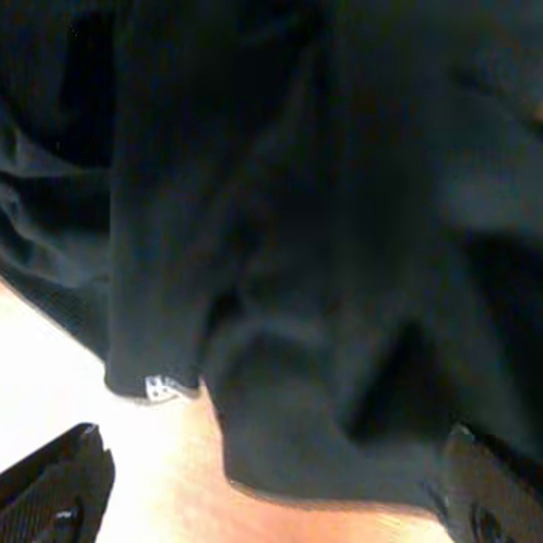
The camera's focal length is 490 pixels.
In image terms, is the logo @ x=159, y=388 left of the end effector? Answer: Yes
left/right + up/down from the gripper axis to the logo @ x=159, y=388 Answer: Left 4.6 centimeters, then down 5.2 centimeters.
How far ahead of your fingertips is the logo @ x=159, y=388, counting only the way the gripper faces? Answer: Roughly 8.4 centimeters.
